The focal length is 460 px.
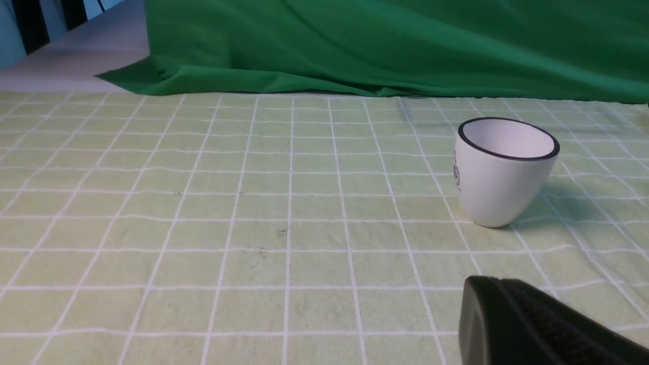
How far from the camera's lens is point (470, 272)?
0.342 m

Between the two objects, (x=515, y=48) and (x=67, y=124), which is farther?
(x=515, y=48)

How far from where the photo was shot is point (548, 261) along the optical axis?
14.03 inches

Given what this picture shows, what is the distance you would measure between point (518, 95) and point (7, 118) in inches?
25.41

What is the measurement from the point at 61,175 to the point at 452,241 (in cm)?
35.9

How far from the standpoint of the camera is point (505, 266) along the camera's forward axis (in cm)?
35.0

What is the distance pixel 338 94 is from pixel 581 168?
31.3cm

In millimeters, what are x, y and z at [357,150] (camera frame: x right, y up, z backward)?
(34, 41, -497)

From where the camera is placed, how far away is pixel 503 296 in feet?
0.291

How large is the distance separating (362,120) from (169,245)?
0.296 meters

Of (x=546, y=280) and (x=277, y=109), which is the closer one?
(x=546, y=280)

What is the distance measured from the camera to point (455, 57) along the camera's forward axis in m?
0.619

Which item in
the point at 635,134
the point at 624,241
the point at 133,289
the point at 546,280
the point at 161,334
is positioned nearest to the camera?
the point at 161,334

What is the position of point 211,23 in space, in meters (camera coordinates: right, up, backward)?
(-0.148, 0.213, -0.595)

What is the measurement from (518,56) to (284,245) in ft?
1.494

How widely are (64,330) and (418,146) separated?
0.372m

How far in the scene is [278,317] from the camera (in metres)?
0.298

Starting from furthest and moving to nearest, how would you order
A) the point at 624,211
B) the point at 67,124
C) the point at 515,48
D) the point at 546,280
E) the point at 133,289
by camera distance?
the point at 515,48, the point at 67,124, the point at 624,211, the point at 546,280, the point at 133,289

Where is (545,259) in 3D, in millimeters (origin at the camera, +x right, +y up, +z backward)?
(172, -56, -360)

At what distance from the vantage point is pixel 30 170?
0.435 metres

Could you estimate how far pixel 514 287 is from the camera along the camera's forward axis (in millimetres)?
91

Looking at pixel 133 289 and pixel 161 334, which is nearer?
pixel 161 334

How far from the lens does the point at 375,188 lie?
0.434 metres
